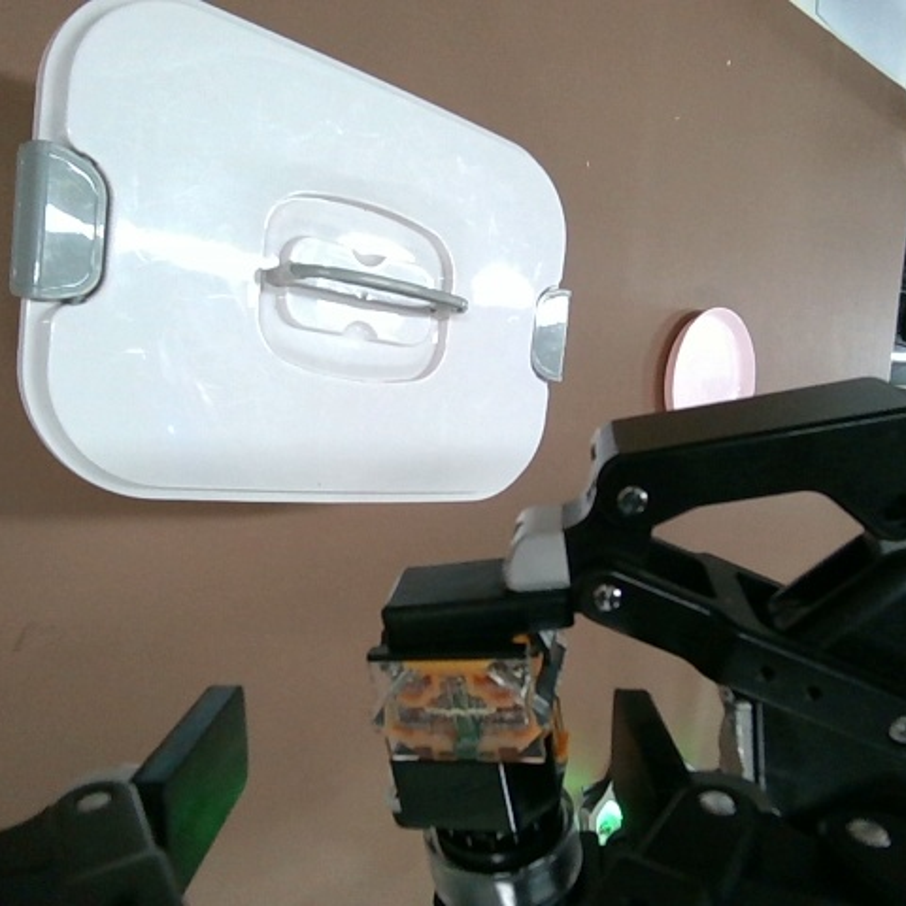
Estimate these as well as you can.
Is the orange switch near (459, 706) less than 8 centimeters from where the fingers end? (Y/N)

Y

